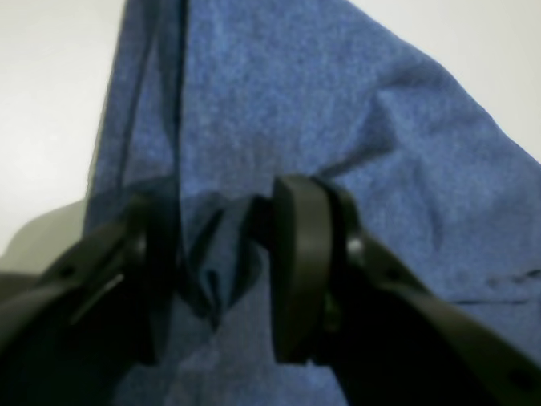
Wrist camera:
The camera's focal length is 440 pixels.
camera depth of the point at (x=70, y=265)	8.2 cm
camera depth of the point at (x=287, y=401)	12.9 cm
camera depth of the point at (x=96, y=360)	8.3 cm
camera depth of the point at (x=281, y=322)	9.5 cm
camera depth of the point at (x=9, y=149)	10.3 cm
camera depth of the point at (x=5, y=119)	10.3 cm
